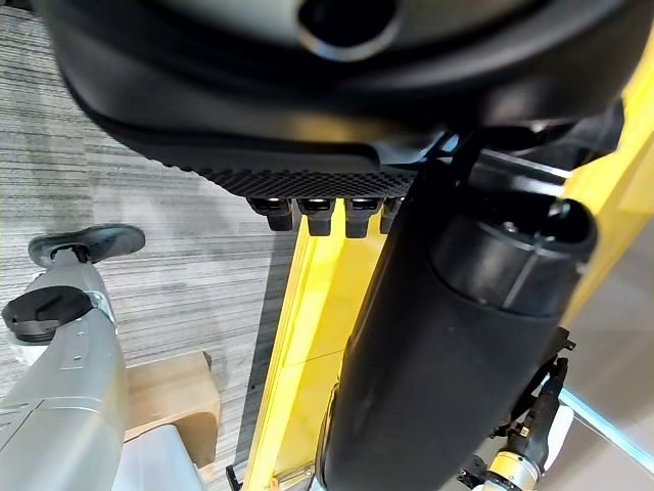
**In the actual world, the spot at 425,386 is how far from the spot at 44,202? Use millimetres.**
719 mm

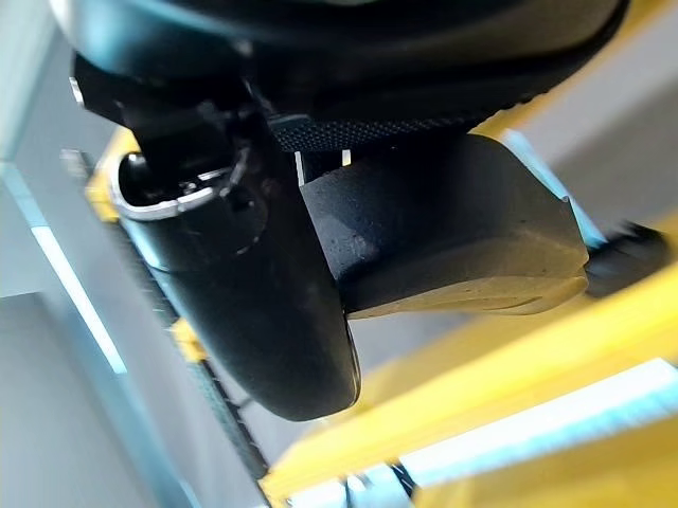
**In the actual world, the spot at 147,253 is how far from the spot at 233,221? Use millimetres.**
22 mm

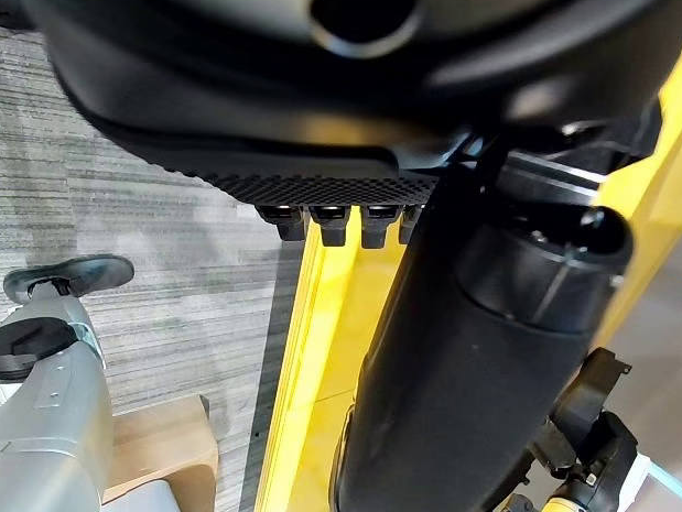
**In the actual world, the spot at 126,403 is how far from the spot at 234,471? Use millimetres.**
529 mm

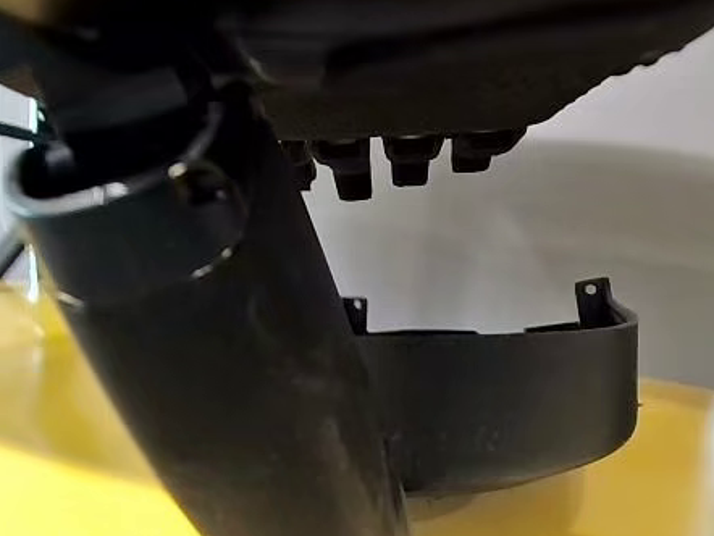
**In the actual world, the spot at 467,522 is how far from the spot at 268,412? Use millimetres.**
116 mm

